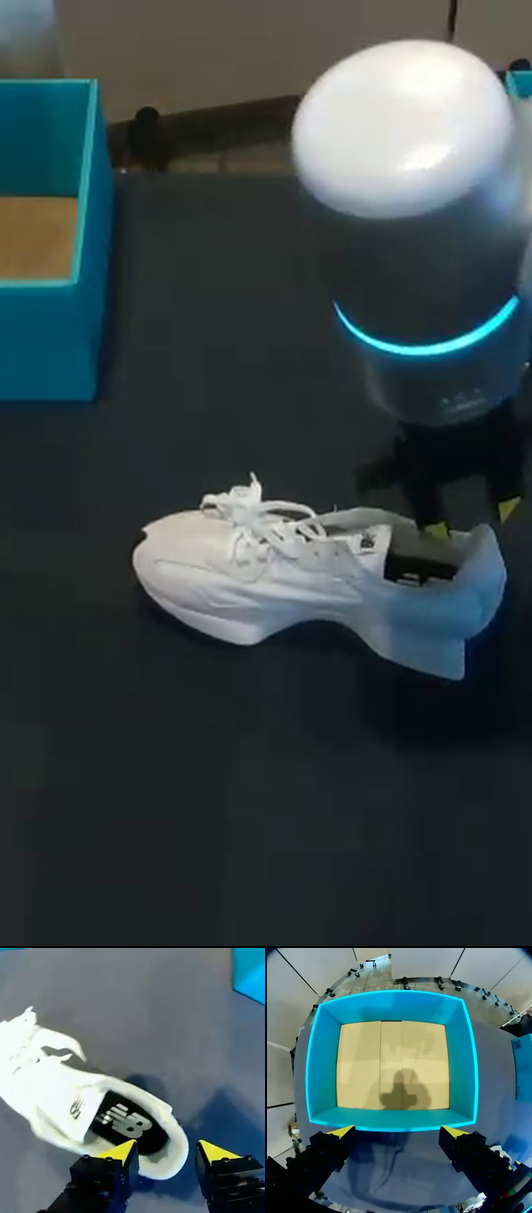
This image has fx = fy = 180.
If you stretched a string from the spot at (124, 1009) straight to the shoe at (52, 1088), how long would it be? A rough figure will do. 0.16 m.
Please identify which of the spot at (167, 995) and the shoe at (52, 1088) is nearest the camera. The shoe at (52, 1088).
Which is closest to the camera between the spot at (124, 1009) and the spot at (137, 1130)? The spot at (137, 1130).
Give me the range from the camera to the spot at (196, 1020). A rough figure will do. 0.25 m.
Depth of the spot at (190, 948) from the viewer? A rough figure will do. 0.26 m.
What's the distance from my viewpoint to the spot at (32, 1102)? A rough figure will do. 0.15 m.
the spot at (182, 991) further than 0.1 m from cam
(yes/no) Yes.
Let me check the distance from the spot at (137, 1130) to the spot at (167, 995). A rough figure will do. 0.20 m.
